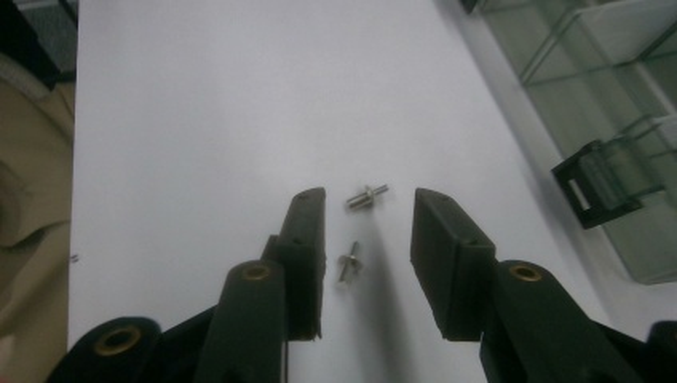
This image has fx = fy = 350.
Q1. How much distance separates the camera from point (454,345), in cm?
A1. 12.3 cm, roughly.

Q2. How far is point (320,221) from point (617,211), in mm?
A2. Somewhere around 105 mm.

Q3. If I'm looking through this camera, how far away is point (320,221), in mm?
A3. Maybe 85 mm.

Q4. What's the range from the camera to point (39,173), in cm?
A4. It's 18.9 cm away.

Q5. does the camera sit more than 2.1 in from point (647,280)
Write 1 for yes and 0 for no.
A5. 1

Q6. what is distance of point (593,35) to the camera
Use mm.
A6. Close to 139 mm.

